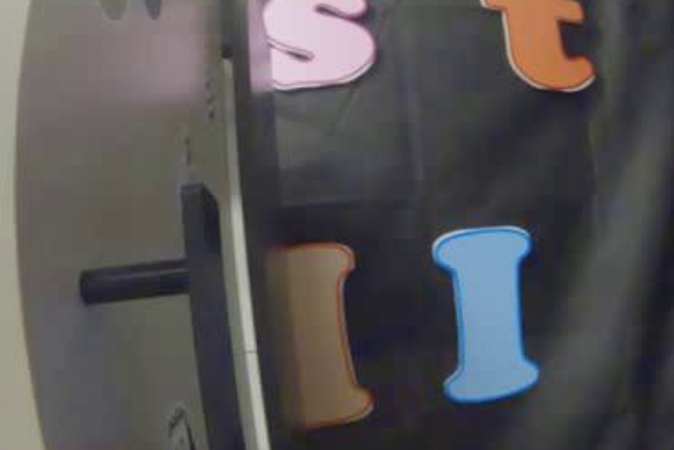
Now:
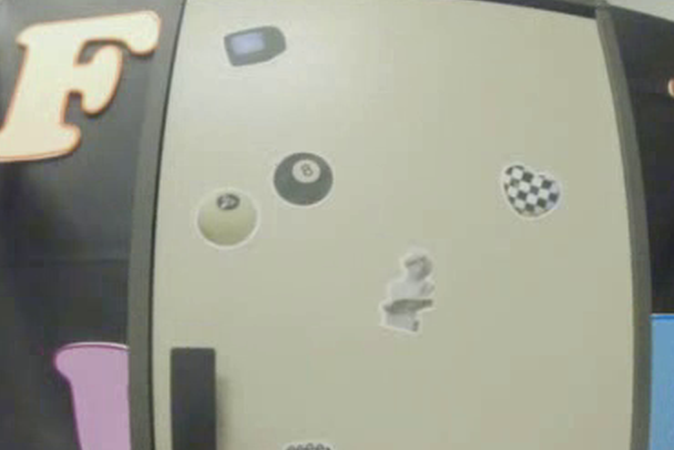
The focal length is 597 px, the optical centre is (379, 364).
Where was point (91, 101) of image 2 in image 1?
out of view
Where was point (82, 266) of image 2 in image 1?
out of view
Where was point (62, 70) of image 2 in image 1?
out of view
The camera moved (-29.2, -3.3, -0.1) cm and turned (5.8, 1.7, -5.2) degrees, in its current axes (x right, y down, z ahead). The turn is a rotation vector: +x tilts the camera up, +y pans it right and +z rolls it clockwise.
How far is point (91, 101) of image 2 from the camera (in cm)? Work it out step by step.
In image 1: out of view, so can't triangulate
Depth by eye ~ 76.6 cm
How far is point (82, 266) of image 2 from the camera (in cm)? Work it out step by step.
In image 1: out of view, so can't triangulate
Depth by eye ~ 78.5 cm
